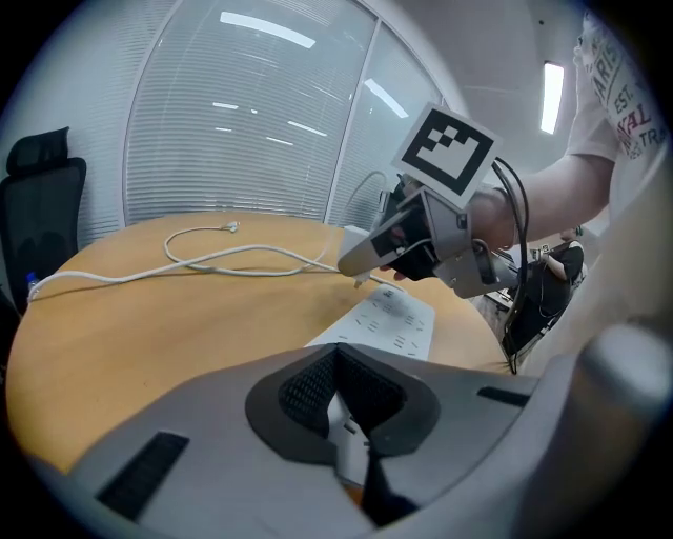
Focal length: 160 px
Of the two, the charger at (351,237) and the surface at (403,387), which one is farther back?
Farther: the charger at (351,237)
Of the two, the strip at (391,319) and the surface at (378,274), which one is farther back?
Farther: the surface at (378,274)
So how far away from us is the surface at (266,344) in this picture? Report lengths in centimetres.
About 12.6 centimetres.
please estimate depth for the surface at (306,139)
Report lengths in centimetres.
It's roughly 68.0 centimetres from the lens.
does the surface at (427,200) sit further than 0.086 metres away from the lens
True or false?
true
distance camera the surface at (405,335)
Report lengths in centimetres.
That's 14.6 centimetres.
